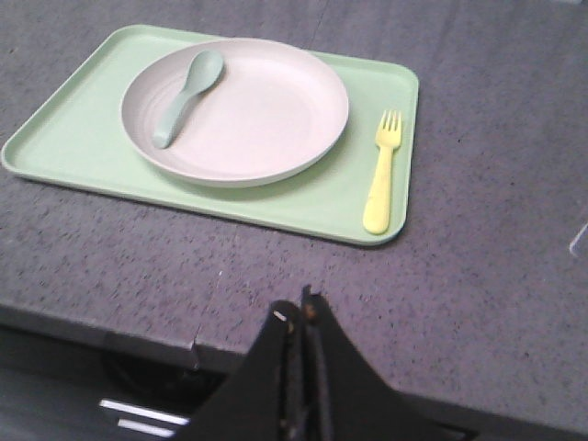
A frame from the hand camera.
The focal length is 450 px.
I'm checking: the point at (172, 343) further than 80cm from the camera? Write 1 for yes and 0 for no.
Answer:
0
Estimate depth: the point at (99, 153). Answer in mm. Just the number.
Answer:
440
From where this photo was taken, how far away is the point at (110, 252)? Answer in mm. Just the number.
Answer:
370
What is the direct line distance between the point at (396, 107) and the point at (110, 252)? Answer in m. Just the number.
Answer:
0.327
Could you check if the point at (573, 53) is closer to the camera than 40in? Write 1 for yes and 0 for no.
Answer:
1
